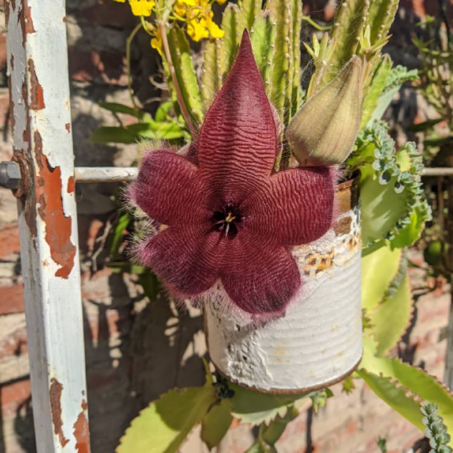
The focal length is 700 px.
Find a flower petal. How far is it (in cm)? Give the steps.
Location: (238, 132)
Edge pixels: (230, 201), (246, 31)
Size in pixels = √((246 − 230)² + (201 − 31)²) = 171 px
Real size ≈ 8.4 cm
Distance from the camera = focal length × real size / size in pixels = 700 × 8.4 / 171 = 34.4 cm
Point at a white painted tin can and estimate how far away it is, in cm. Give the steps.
Location: (304, 321)
Edge pixels: (248, 386), (357, 185)
Size in pixels = √((357 − 248)² + (386 − 185)²) = 229 px
Real size ≈ 13.7 cm
Distance from the camera = focal length × real size / size in pixels = 700 × 13.7 / 229 = 41.9 cm
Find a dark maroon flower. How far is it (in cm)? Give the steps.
Location: (233, 203)
Edge pixels: (233, 302), (245, 34)
Size in pixels = √((245 − 233)² + (302 − 34)²) = 268 px
Real size ≈ 13.6 cm
Distance from the camera = focal length × real size / size in pixels = 700 × 13.6 / 268 = 35.5 cm
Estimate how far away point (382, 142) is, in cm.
41.3
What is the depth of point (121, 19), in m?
0.540
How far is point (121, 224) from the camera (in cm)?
54.2
